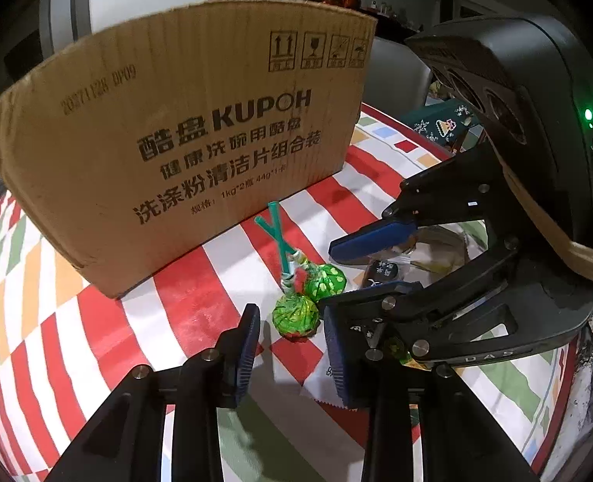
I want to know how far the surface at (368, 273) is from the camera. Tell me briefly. Approximately 0.148 m.
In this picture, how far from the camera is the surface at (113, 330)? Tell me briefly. The depth is 0.118 m.
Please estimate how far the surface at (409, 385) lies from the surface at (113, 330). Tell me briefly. It comes to 0.172 m.
